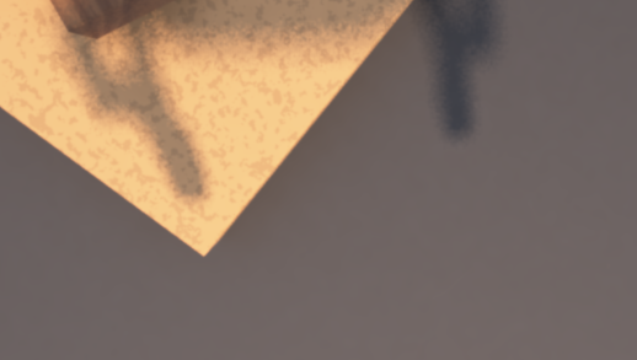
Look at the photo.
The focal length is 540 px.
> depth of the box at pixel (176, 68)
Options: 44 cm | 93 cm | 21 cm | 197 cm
21 cm
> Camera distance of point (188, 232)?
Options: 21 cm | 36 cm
21 cm
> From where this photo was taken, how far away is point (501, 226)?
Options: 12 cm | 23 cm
23 cm
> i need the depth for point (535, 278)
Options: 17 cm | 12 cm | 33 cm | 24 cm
24 cm
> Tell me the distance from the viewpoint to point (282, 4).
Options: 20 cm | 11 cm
20 cm
